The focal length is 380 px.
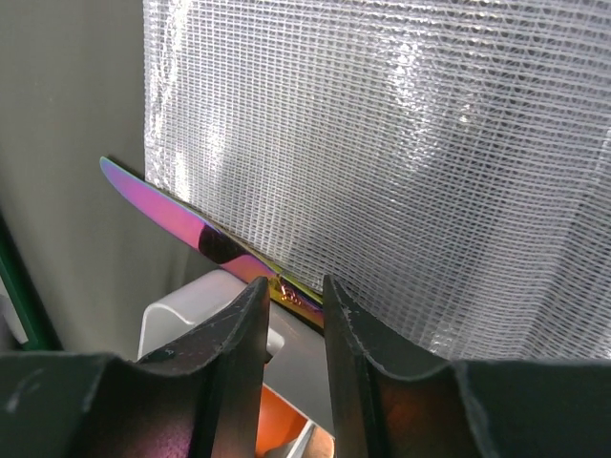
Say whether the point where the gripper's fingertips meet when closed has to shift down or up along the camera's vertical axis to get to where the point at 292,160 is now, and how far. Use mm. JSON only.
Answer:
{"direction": "up", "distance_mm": 47}

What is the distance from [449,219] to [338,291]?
0.042 meters

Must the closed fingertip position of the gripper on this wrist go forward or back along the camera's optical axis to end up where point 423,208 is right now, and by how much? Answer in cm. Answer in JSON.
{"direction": "back", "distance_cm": 2.7}

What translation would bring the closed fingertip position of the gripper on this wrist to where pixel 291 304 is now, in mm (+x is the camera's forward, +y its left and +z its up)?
(8, 2, -10)

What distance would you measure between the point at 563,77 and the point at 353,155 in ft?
0.202

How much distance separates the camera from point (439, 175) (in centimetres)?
11.7

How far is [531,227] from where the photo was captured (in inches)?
4.27

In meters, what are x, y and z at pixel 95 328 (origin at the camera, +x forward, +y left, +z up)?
(0.263, 0.149, -0.069)

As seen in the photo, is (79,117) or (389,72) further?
(79,117)

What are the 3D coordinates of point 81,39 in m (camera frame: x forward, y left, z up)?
(0.179, 0.108, 0.093)

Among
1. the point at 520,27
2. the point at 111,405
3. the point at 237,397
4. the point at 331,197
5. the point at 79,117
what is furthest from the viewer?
the point at 79,117

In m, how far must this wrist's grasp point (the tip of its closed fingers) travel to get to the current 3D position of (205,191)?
0.060

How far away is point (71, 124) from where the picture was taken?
0.204m

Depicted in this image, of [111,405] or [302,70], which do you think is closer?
[111,405]

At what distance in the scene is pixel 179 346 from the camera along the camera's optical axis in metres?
0.079

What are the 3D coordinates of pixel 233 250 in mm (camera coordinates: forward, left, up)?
(169, 32, -8)

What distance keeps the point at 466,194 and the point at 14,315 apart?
1.064 ft

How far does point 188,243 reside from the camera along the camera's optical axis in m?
0.183

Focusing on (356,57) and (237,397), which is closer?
(237,397)

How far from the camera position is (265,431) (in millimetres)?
161

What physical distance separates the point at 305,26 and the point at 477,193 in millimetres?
77

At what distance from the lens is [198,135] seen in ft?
0.528

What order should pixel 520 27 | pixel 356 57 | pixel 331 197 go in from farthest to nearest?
1. pixel 331 197
2. pixel 356 57
3. pixel 520 27

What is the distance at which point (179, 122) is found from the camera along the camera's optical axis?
6.47 inches

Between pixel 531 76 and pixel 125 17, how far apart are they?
0.161 m

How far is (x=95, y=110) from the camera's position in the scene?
0.190 metres

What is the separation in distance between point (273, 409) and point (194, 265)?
0.258 ft
